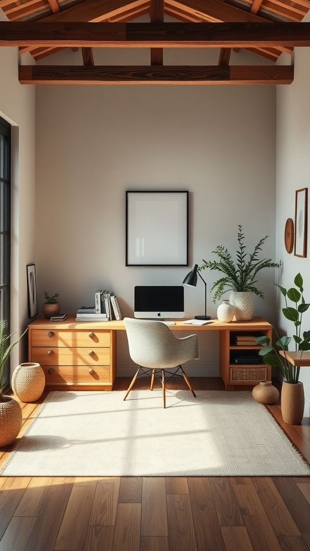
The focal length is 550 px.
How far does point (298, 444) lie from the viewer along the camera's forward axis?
3.61 meters

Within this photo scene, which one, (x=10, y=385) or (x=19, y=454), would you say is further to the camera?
(x=10, y=385)

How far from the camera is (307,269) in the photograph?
171 inches

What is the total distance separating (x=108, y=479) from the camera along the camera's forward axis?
3.06 m

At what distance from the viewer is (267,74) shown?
474 cm

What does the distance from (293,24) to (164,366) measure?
2644mm

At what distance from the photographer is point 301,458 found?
334 cm

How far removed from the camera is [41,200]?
5455 mm

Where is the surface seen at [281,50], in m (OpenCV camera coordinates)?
(1.11, -1.98, 4.82)

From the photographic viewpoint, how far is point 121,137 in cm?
542

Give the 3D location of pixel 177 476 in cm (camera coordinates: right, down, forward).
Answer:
(13, 113, 310)

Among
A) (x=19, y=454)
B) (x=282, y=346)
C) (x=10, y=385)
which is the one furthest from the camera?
(x=10, y=385)

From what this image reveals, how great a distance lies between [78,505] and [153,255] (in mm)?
3056

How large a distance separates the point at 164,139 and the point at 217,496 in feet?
11.8

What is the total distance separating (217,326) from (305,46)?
2350 mm

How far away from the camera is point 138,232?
545 centimetres

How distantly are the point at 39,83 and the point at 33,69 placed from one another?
122 mm

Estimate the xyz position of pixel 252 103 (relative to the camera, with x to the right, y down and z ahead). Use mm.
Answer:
(959, -1701, 5416)

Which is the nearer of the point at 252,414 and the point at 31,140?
the point at 252,414

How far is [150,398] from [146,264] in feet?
4.48

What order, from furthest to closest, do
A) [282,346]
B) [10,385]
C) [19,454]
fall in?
[10,385] → [282,346] → [19,454]

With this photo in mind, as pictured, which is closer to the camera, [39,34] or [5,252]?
[39,34]
